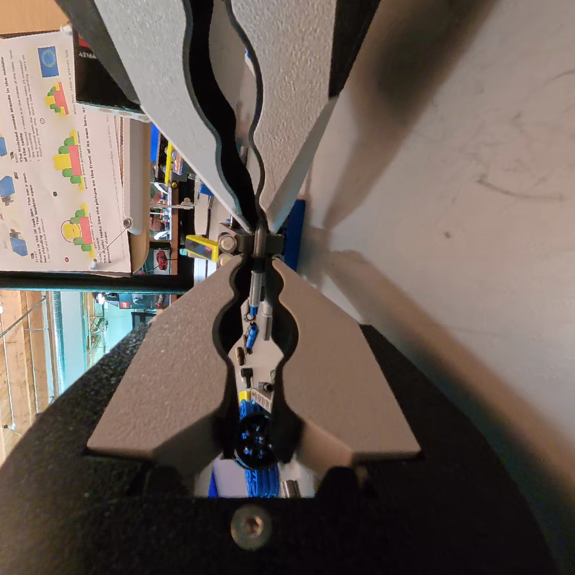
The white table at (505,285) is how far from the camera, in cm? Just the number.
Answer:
7.8
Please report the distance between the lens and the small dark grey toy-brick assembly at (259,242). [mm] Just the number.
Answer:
143
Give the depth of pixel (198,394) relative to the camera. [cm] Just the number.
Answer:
7.3
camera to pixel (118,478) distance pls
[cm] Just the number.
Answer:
5.6
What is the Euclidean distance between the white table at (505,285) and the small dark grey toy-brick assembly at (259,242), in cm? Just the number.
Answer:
9.0
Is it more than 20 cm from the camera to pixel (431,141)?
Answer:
No
